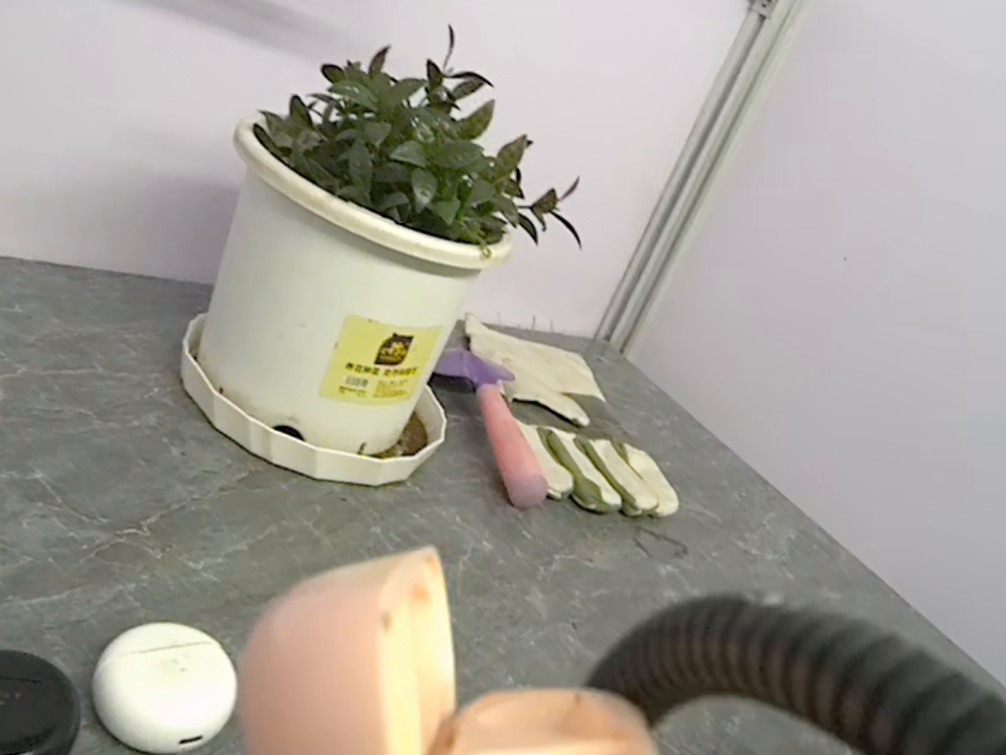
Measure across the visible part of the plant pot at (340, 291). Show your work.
Physical size ≈ 13.2 cm
Edges: (260, 421), (364, 208)
Apparent size = √((364 − 260)² + (421 − 208)²) = 237 px
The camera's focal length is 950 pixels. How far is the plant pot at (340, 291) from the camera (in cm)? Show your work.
Distance from the camera = focal length × physical size ÷ apparent size = 950 × 13.2 ÷ 237 = 52.9 cm
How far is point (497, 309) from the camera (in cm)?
93.9
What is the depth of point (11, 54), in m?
0.591
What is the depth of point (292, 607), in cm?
8.1
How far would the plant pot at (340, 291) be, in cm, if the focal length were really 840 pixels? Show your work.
Distance from the camera = focal length × physical size ÷ apparent size = 840 × 13.2 ÷ 237 = 46.8 cm
